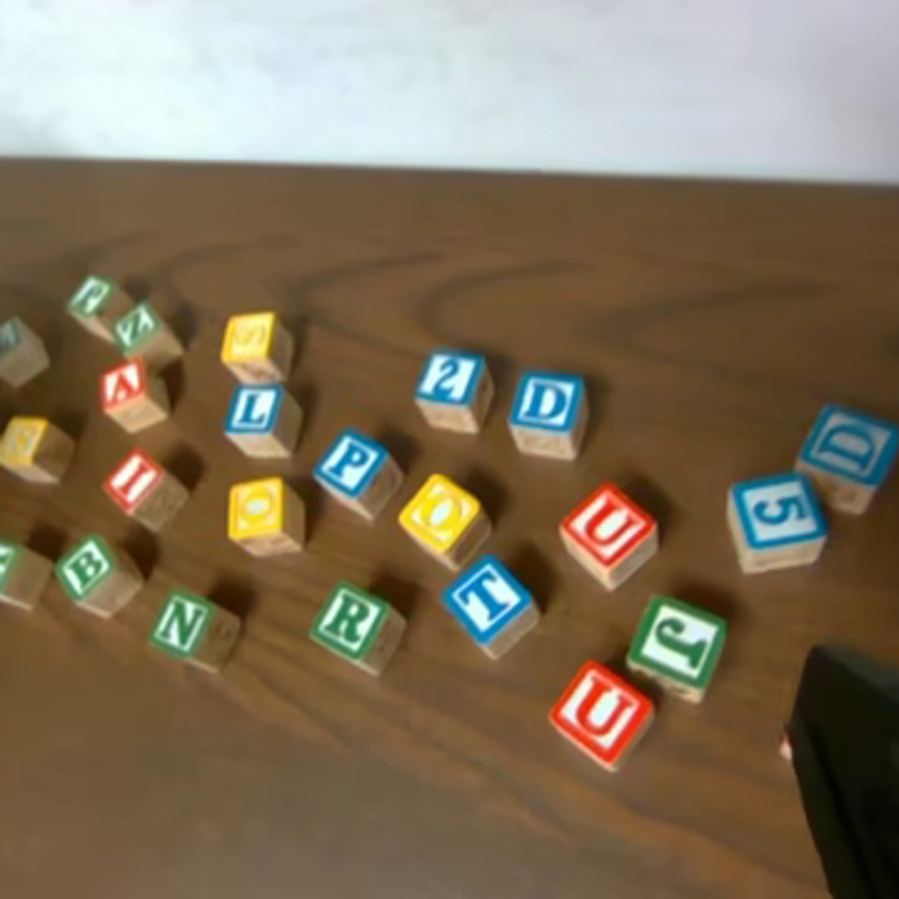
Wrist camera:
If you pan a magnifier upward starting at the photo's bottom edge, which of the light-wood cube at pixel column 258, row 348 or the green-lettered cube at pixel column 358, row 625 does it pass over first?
the green-lettered cube
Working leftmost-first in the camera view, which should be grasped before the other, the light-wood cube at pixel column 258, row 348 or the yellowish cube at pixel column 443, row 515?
the light-wood cube
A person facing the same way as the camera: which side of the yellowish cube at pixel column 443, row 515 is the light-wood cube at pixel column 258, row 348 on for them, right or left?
left
